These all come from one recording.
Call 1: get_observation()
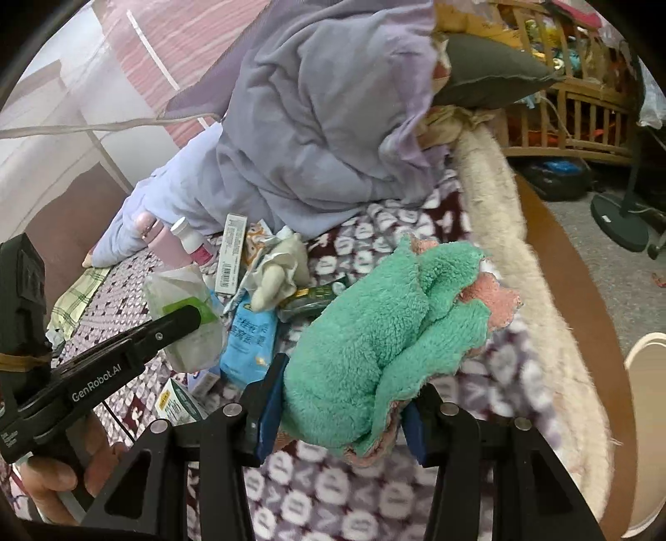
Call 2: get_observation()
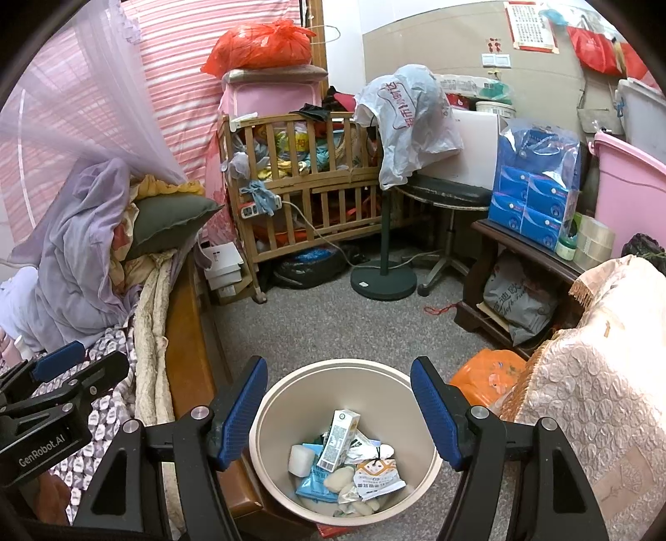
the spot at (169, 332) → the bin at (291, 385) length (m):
0.227
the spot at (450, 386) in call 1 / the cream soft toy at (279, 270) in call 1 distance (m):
0.176
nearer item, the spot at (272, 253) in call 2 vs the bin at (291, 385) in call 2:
bin at (291, 385) in call 2
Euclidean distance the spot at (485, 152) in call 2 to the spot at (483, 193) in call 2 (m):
0.180
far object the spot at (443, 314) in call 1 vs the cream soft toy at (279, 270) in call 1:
cream soft toy at (279, 270) in call 1
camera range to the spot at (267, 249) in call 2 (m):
1.123
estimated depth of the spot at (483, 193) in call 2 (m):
0.797
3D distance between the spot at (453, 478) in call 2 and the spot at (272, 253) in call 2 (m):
1.084
